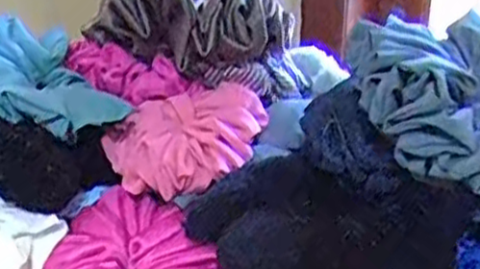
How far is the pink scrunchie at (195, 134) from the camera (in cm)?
44.4
